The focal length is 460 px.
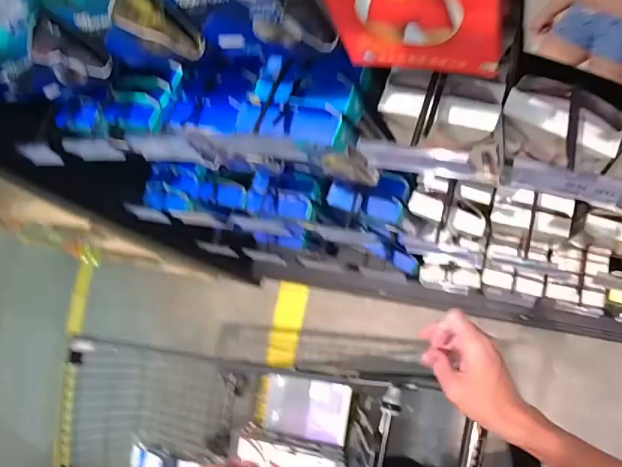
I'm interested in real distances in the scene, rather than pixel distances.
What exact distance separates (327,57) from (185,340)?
1.282 m

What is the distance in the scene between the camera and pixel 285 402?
828mm

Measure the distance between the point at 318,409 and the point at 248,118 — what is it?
1.759 feet

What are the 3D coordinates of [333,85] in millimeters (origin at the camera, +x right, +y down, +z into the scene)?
(17, -173, 523)

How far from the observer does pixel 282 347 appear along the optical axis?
1484 mm

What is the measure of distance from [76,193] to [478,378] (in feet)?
3.780

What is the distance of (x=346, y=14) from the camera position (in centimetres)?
34.6

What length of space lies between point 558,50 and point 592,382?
1.131m

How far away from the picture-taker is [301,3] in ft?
1.170

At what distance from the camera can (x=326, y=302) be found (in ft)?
4.756

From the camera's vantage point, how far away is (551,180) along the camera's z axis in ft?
1.204

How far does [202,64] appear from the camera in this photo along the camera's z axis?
2.015 feet

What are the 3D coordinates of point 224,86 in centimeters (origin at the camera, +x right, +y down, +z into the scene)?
(-12.3, -19.5, 58.9)

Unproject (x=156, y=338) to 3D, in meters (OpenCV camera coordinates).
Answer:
(-0.608, 0.362, 1.670)

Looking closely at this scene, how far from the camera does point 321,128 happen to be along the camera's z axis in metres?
0.504

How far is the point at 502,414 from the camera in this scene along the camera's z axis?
343 millimetres
